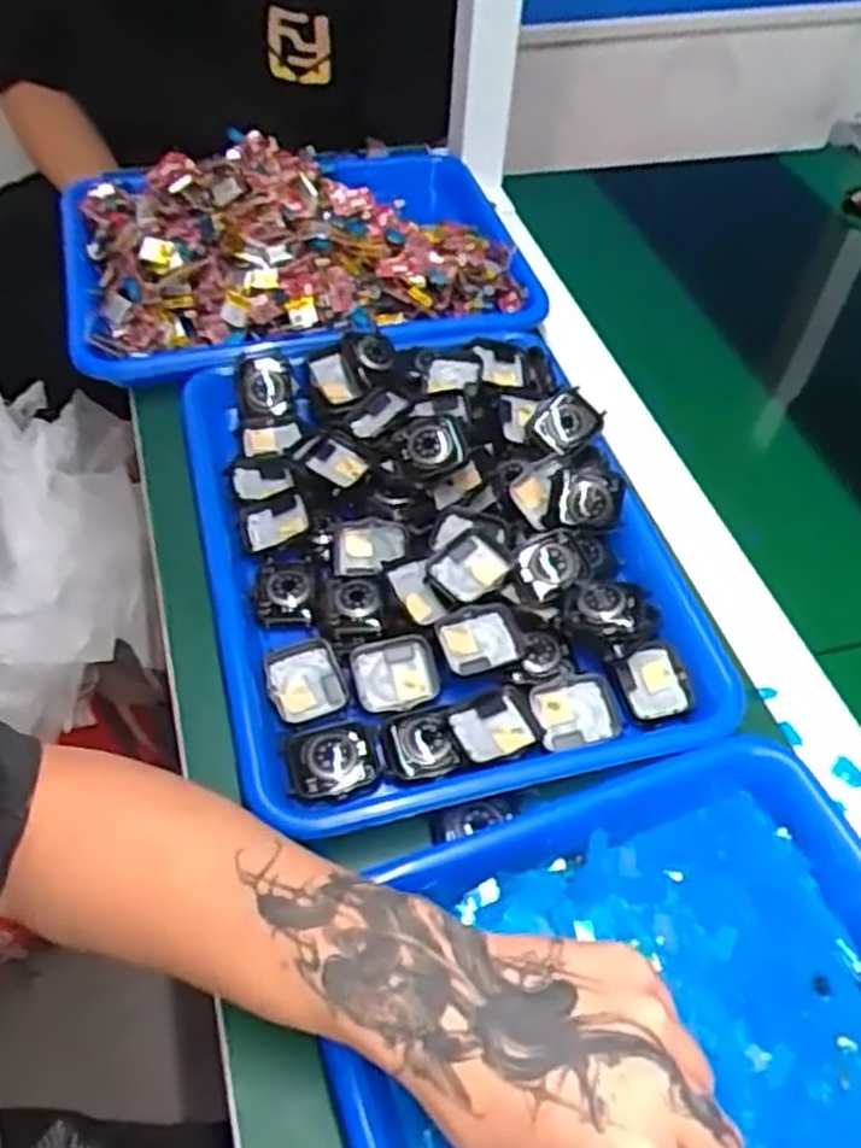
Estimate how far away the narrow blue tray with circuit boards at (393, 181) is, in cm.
69.7
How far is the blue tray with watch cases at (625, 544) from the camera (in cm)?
52.9
